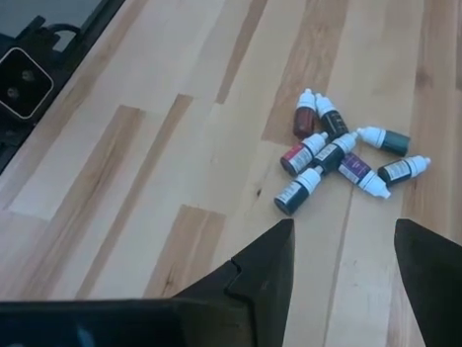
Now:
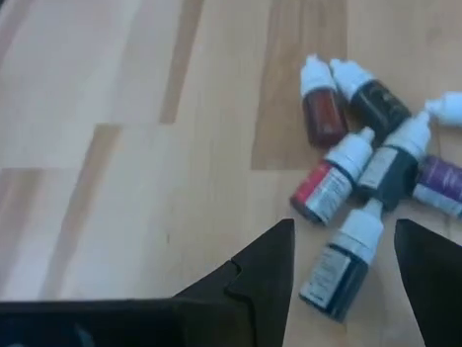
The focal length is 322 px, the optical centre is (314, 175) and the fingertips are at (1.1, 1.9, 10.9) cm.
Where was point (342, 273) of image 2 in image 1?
[297, 190]
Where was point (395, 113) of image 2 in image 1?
[340, 129]
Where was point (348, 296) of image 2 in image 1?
[298, 202]
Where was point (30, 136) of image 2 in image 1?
[137, 90]
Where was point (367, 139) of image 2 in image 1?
[324, 138]
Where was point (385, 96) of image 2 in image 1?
[338, 119]
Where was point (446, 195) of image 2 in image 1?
[352, 171]
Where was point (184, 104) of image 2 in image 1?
[230, 95]
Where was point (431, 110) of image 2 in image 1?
[359, 132]
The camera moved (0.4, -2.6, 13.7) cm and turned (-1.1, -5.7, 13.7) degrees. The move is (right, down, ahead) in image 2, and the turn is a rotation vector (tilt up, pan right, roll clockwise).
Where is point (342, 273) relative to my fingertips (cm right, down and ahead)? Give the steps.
Match in image 1: (297, 190)
Lens distortion: small
Corrected for the turn = (297, 190) rotated by (1.1, 5.7, -13.7) degrees = (332, 184)
Parallax in y = 184 - 273 = -89 px
Pixels from centre = 184 - 175 = 9 px
Depth = (focal length * move down - pixels from centre * move ahead) / parallax = (322 * (-2.6) - 9 * 13.7) / (-89) = (-837.2 - 123.3) / (-89) = -960.5 / (-89) = 10.8 cm
Right of the camera = (x - centre x) * depth / focal length = (342 - 314) * 10.8 / 322 = 0.9 cm
Down from the camera = (y - centre y) * depth / focal length = (273 - 175) * 10.8 / 322 = 3.3 cm
From the fingertips = (right, down, depth) - fingertips = (0.9, 3.3, 10.8) - (1.1, 1.9, 10.9) = (-0.2, 1.4, -0.1) cm
Between the fingers? maybe
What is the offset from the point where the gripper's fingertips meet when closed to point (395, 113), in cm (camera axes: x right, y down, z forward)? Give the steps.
Match in image 1: (340, 129)
Lens distortion: small
Corrected for the turn = (340, 129) rotated by (1.1, 5.7, -13.7) degrees = (360, 113)
Parallax in x = 360 - 395 = -35 px
Pixels from centre = 360 - 314 = 46 px
Depth = (focal length * move right - pixels from centre * move ahead) / parallax = (322 * 0.4 - 46 * 13.7) / (-35) = (128.8 - 630.2) / (-35) = -501.4 / (-35) = 14.3 cm
Right of the camera = (x - centre x) * depth / focal length = (395 - 314) * 14.3 / 322 = 3.6 cm
Down from the camera = (y - centre y) * depth / focal length = (113 - 175) * 14.3 / 322 = -2.8 cm
From the fingertips = (right, down, depth) - fingertips = (3.6, -2.8, 14.3) - (1.1, 1.9, 10.9) = (2.5, -4.7, 3.4) cm
Between the fingers? no
